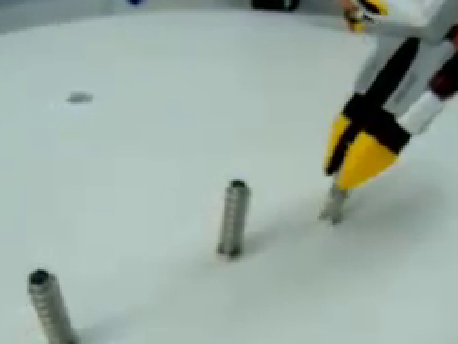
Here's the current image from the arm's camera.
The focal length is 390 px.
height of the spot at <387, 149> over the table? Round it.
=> 0.08 meters.
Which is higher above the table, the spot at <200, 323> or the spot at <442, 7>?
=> The spot at <442, 7>.
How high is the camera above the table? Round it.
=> 0.19 meters.
